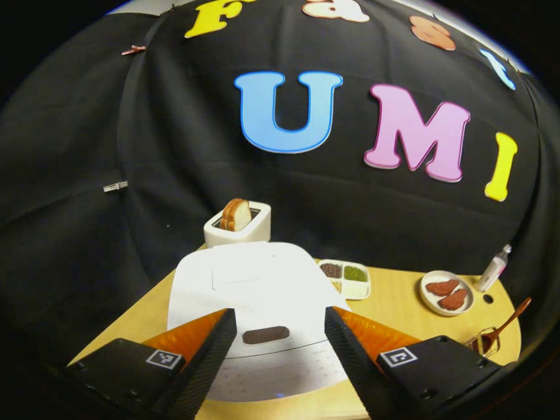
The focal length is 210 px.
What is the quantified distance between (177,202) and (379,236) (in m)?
0.755

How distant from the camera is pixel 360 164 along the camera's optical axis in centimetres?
55.7

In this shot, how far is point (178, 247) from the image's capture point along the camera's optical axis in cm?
82.8

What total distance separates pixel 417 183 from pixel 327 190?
0.958 feet

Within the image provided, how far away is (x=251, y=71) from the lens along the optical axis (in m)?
0.507

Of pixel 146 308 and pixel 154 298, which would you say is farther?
pixel 154 298

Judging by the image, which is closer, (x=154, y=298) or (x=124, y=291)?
(x=154, y=298)

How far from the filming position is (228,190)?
2.225 ft

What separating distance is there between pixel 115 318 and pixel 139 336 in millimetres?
647

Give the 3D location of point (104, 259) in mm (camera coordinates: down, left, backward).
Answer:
(225, 729, -599)

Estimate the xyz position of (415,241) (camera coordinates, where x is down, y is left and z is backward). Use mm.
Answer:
(118, -468, -593)

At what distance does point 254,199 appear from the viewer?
0.672 m

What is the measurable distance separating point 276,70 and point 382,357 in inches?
28.02

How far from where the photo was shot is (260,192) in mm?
659

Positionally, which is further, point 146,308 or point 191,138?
point 191,138

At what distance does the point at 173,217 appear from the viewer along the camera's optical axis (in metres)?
0.767

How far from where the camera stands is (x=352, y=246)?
656mm
